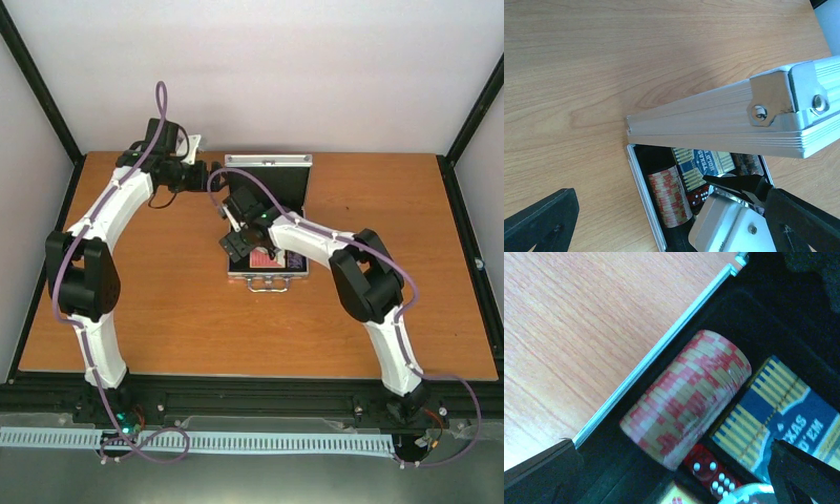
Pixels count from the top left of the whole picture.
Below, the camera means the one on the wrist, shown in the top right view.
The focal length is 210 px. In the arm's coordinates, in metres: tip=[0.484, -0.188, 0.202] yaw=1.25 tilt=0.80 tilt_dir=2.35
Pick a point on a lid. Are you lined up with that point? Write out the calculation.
Lid: pixel (724, 120)
Spot straight below the gripper: (608, 189)
Offset right in the image ~ 0.017 m
Offset up in the image ~ 0.035 m
Image right, in the arm's axes = (cos(yaw), sin(yaw)) = (cos(1.25), sin(1.25)) = (0.315, 0.949)
Image up, in the arm's axes = (-sin(yaw), cos(yaw)) = (-0.949, 0.315)
Move = offset right * image right + offset up * image up = 0.017 * (0.315, 0.949) + 0.035 * (-0.949, 0.315) = (-0.028, 0.027) m
New position = tip + move = (0.484, -0.188) + (-0.028, 0.027) = (0.456, -0.161) m
Distance to move = sqrt((-0.028)**2 + 0.027**2) = 0.039 m
Lined up (within 0.02 m)? 0.039 >= 0.02, so no
